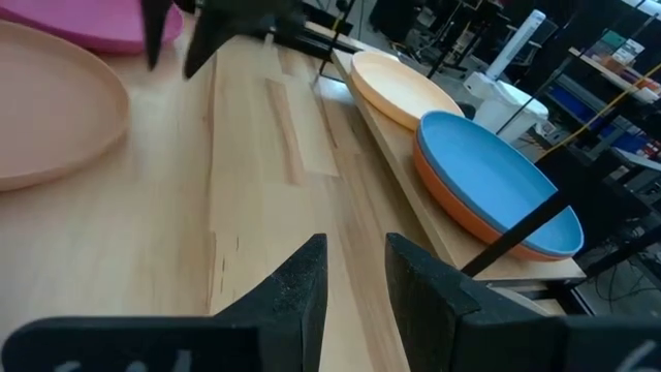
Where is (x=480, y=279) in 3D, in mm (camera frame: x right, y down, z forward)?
(124, 75, 273)

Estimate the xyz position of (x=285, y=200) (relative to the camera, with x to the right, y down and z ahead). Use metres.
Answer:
(-0.040, 0.011, 0.304)

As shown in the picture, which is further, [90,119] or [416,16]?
[416,16]

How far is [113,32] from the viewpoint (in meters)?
0.370

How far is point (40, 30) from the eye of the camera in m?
0.316

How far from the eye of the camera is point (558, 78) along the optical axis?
3.879 metres

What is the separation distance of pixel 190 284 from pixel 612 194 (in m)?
2.394

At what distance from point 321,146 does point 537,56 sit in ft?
16.746

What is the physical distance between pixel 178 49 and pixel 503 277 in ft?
1.421

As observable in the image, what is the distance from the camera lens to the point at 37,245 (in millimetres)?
191

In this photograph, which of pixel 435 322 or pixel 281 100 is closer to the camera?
pixel 435 322

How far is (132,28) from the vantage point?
0.393m

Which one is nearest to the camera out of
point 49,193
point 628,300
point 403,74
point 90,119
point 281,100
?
point 49,193

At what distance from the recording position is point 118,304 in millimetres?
188

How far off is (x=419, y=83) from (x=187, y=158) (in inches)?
15.47

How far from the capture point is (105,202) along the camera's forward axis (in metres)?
0.227

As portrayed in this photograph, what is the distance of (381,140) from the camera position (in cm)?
37.8

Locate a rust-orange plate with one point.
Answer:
[466, 215]
